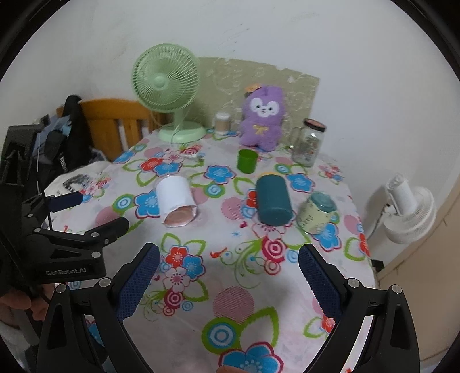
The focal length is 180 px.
Q1. If each object's y is its pixel distance from the top edge of the image, which is farther from zero, the green fan or the green cup?
A1. the green cup

Q2. Starting above the green cup, does the gripper need to move right in the image to reach the green fan?
A2. no

Q3. If your backpack had only a little room left, which would be harder to squeeze in: the purple plush toy or the green cup?
A3. the purple plush toy

Q4. If the arm picks up the green fan and sets it down on the purple plush toy, is its sideways motion in the image rightward?
A4. yes

Q5. Scanning the photo from top to bottom, which of the green cup or the purple plush toy would you reach last?
A5. the green cup

